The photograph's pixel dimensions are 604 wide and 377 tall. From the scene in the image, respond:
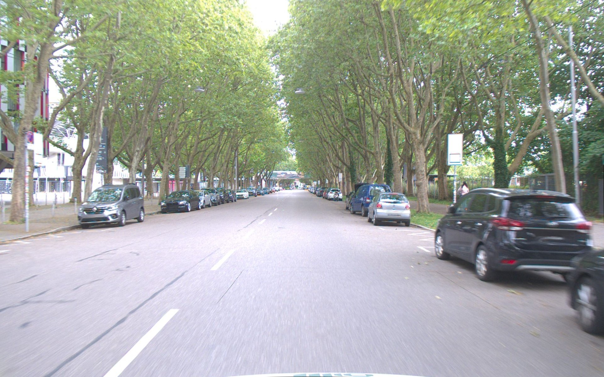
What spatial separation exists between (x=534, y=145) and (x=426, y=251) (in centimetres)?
2789

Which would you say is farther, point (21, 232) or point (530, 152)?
point (530, 152)

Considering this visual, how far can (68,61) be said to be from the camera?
2216 cm

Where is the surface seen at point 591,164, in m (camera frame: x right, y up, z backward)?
(13.73, 0.95, -24.50)

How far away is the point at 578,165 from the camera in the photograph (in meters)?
25.0

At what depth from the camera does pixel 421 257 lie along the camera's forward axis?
38.8 ft

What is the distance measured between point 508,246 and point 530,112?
43.6m

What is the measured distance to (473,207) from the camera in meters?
10.3

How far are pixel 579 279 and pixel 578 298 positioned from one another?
0.23 metres

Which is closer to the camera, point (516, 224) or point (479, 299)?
point (479, 299)

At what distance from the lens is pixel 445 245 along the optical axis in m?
11.7

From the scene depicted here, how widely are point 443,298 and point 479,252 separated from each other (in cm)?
250

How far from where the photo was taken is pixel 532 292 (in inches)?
316

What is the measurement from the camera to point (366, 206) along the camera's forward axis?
2955 cm

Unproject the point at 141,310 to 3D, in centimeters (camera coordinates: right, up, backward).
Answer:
(-204, -147, -628)

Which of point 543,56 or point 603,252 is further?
point 543,56

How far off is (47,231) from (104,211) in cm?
240

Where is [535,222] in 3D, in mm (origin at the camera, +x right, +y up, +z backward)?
(3512, -541, -7805)

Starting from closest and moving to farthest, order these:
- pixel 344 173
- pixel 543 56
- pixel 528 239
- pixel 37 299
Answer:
1. pixel 37 299
2. pixel 528 239
3. pixel 543 56
4. pixel 344 173

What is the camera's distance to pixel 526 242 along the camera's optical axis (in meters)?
7.84

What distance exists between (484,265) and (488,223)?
789 mm

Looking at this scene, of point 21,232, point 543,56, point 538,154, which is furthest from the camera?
point 538,154

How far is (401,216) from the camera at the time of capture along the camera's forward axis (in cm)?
2227
